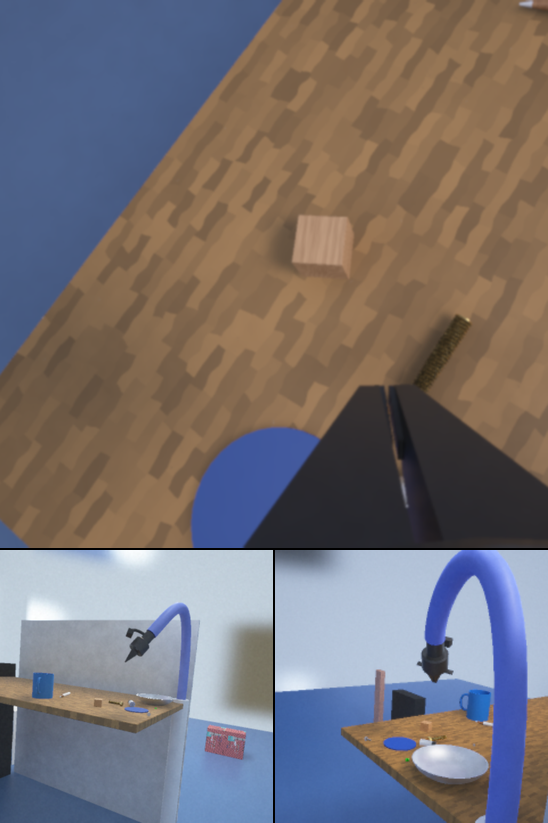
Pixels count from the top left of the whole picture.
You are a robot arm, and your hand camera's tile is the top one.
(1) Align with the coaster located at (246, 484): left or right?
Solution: I'm going with left.
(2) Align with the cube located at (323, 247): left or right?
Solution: I'm going with left.
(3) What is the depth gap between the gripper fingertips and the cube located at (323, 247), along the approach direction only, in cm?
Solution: Roughly 20 centimeters ahead of the tips.
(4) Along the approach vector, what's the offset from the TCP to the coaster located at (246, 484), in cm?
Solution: Something like 14 centimeters.
